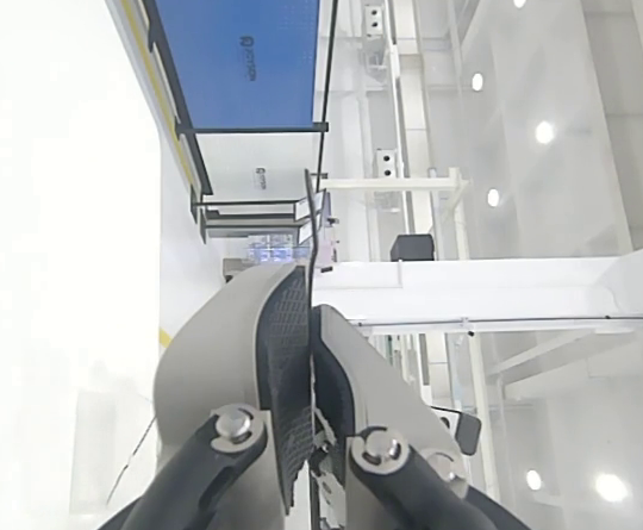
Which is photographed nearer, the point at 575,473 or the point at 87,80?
the point at 87,80

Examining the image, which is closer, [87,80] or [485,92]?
[87,80]

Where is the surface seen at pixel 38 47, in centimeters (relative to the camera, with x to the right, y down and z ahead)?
(-20.1, -15.3, 38.7)

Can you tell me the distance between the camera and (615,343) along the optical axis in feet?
13.296

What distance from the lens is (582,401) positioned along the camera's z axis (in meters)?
4.249

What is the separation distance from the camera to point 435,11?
6.365 metres

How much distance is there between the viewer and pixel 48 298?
37.8 centimetres

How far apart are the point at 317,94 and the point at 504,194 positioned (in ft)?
9.660

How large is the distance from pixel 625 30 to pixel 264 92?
3387 mm

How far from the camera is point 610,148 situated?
13.975 feet

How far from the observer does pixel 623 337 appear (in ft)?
13.117

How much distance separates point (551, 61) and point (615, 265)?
216.4 centimetres

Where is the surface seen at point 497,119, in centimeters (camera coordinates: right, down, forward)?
(181.6, -148.0, 568.4)

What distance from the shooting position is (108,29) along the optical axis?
0.540 metres

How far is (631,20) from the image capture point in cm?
473.6

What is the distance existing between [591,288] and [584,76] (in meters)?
1.893

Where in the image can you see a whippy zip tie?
(314, 253)

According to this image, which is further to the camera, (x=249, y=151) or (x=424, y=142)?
(x=424, y=142)
